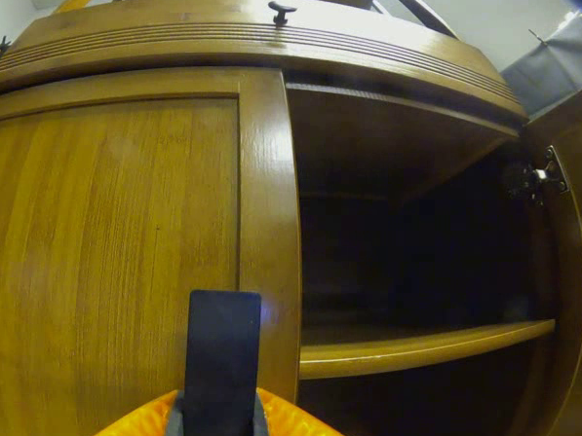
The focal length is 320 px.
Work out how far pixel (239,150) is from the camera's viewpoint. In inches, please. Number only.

7.2

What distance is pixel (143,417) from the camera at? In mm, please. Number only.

91

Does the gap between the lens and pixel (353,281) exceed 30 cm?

yep

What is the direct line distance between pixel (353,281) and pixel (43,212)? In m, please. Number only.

0.484

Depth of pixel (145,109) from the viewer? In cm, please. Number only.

18.5

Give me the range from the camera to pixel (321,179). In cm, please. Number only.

45.9

